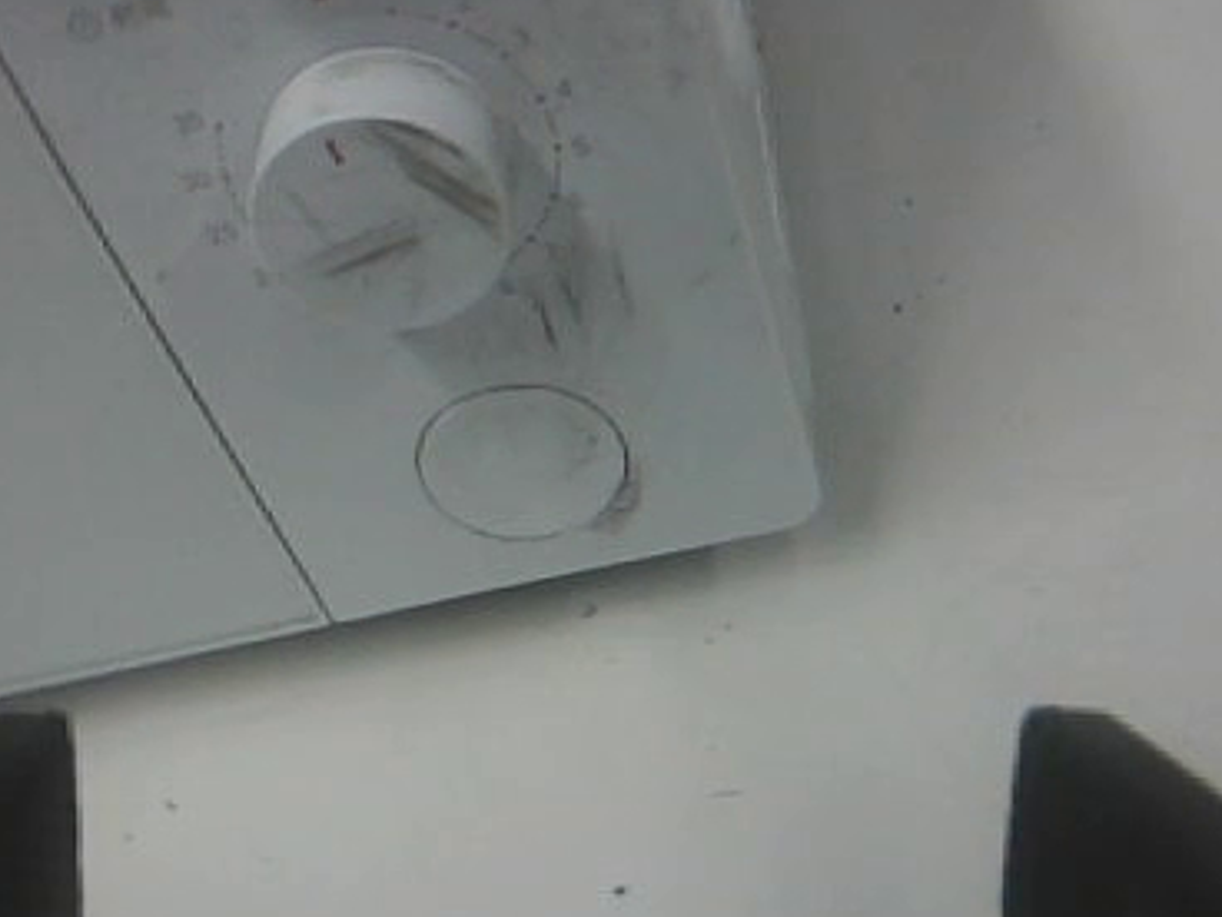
- Would the round button near <523, 460> make it through a 2 centimeters-wide passage?
[a] Yes [b] No
- b
- the depth at the round button near <523, 460>?
[a] 44 centimeters [b] 28 centimeters
- b
